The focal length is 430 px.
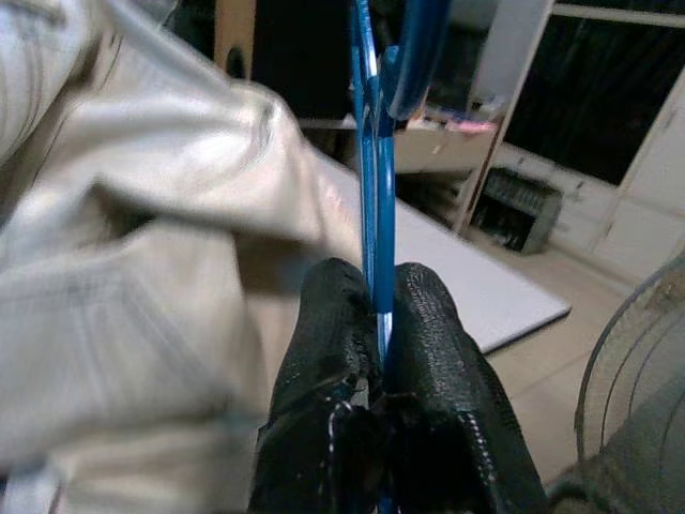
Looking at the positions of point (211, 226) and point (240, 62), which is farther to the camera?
point (240, 62)

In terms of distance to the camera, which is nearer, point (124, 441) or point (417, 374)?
point (417, 374)

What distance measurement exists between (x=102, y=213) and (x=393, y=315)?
0.520 feet

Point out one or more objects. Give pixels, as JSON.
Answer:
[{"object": "blue wire hanger", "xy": [373, 161]}]

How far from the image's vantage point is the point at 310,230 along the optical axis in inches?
9.23

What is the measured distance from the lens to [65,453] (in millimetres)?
174

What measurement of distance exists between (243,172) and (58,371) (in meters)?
0.13

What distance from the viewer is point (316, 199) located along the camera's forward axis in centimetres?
25.8

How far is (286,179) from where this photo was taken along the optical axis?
0.25m

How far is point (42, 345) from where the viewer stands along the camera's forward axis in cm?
16.4

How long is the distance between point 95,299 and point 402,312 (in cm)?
14.2

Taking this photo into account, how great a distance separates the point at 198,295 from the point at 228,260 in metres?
0.02

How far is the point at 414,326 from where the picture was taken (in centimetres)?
7.0

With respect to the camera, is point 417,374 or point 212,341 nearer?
point 417,374

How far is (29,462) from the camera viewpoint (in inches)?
6.74

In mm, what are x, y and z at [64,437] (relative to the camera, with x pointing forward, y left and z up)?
(171, 110, -73)

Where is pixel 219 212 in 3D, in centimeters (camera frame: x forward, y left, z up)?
(20.4, 5.7, 1.9)

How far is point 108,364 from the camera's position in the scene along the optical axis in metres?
0.17
